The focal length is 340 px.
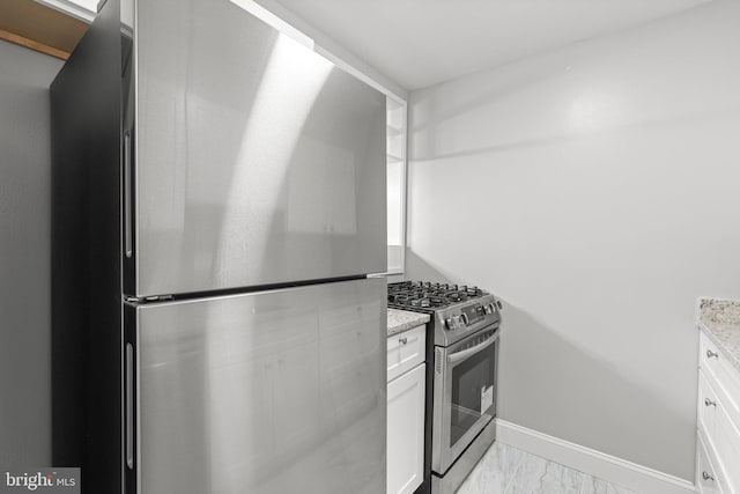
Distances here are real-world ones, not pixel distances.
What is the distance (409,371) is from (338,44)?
6.59ft

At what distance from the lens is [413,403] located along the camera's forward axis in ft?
5.46

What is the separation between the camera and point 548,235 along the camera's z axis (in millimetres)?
2197

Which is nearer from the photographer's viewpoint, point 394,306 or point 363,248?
point 363,248

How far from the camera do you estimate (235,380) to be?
760 mm

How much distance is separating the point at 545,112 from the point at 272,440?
2.34 metres

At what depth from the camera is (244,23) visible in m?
0.77

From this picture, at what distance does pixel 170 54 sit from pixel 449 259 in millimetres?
2231

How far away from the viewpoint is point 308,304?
3.04 feet

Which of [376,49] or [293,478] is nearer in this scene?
[293,478]

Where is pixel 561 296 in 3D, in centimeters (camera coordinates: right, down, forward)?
(119, 31, 215)

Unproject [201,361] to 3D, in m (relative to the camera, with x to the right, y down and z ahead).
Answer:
(-0.34, 0.23, 0.70)

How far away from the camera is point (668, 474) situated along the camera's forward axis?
6.01ft

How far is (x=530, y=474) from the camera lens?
201 centimetres

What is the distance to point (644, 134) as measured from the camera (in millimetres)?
1885

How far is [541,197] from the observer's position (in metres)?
2.22

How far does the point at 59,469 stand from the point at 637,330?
2.57m

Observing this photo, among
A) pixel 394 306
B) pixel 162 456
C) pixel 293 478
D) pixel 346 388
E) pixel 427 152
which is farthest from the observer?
pixel 427 152

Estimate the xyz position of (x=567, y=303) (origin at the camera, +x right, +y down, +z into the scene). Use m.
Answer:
(1.22, 0.35, 2.12)

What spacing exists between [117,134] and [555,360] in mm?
2418

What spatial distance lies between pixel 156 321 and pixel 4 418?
0.92 meters

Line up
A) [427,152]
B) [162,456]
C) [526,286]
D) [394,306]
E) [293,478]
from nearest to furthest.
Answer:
[162,456], [293,478], [394,306], [526,286], [427,152]
